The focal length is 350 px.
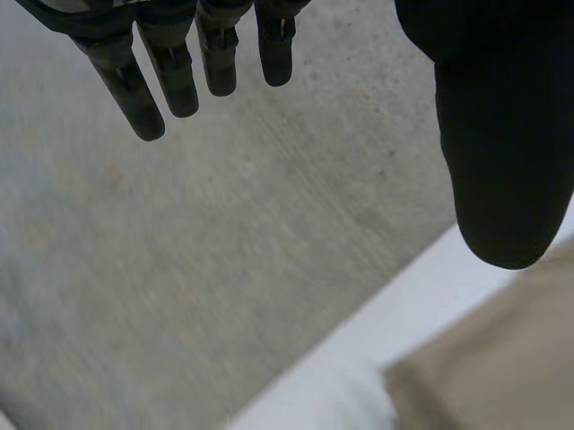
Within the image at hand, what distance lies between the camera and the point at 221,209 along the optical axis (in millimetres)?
560

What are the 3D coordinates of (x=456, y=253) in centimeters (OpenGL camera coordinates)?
(25.6, -5.5, -53.4)

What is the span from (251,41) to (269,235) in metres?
0.324

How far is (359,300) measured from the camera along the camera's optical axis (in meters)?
0.583

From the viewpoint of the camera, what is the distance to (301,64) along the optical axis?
0.593 m

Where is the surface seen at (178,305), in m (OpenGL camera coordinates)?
(-0.168, -0.134, -0.541)

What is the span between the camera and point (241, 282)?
557 millimetres

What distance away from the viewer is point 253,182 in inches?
22.42

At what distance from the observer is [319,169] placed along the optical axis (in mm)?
587

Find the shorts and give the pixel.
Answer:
(502, 377)

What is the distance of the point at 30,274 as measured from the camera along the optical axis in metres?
0.514

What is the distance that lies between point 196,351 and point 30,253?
0.940ft

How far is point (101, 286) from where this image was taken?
1.729 ft

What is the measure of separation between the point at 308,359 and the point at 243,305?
0.132 metres

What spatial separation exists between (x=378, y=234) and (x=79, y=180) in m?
0.481

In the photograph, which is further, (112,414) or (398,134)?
(398,134)
